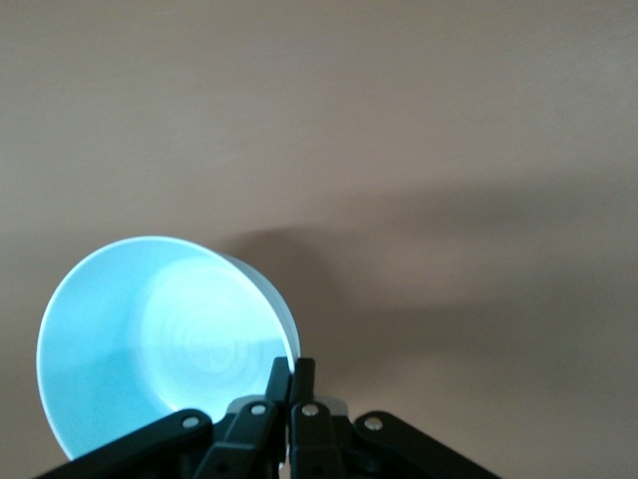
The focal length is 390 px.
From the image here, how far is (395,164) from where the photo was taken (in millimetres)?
220

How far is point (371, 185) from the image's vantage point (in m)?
0.223

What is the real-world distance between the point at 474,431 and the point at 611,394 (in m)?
0.086

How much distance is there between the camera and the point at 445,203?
22.2cm

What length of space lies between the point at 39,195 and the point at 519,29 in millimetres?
299

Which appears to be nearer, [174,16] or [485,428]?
[174,16]

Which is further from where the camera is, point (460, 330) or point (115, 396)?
point (460, 330)

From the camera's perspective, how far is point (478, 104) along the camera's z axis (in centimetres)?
21.2

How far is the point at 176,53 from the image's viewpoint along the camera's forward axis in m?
0.219

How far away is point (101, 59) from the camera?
0.223 meters

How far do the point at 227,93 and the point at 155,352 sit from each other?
147 mm

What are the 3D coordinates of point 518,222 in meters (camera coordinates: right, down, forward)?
(0.114, -0.011, 0.221)

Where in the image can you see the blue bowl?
(150,329)

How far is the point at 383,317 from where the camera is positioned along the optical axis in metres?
0.237

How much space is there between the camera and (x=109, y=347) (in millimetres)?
184

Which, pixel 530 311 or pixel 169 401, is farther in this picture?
pixel 530 311

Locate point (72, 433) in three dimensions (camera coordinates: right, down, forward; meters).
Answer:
(-0.105, 0.081, 0.160)

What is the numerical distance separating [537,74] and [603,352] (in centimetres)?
16.9
